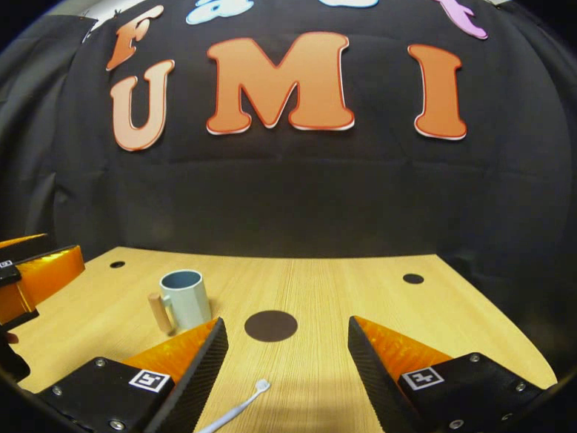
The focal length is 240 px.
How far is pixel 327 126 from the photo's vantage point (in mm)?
497

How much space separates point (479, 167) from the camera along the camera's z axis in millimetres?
473

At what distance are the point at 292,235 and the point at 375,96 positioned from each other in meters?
0.445

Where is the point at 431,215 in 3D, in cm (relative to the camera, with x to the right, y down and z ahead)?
(37.6, -0.4, 54.8)

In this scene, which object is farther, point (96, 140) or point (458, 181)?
point (96, 140)

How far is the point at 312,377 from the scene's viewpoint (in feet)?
0.780

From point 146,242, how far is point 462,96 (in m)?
1.065

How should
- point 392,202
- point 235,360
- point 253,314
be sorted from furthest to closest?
point 392,202 → point 253,314 → point 235,360

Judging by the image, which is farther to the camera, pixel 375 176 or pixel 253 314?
pixel 375 176

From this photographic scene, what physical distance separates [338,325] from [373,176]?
1.243 feet

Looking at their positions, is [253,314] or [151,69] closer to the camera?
[253,314]

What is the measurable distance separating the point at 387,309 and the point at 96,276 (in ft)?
2.387

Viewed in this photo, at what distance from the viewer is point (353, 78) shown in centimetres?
44.6

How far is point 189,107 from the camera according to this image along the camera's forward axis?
52.0cm

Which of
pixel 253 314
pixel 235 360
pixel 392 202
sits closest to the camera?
pixel 235 360

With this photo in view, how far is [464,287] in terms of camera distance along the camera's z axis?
413 mm

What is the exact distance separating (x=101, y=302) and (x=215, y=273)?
0.303 m

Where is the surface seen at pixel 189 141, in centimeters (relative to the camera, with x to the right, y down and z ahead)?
(-25.7, -22.1, 55.6)

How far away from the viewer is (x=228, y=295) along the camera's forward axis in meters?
0.456

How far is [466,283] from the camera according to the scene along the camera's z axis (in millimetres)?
424

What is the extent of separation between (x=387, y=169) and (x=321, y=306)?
375mm

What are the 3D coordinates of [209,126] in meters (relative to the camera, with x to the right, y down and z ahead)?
(-0.194, -0.254, 0.532)

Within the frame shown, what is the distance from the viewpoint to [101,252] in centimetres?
67.7
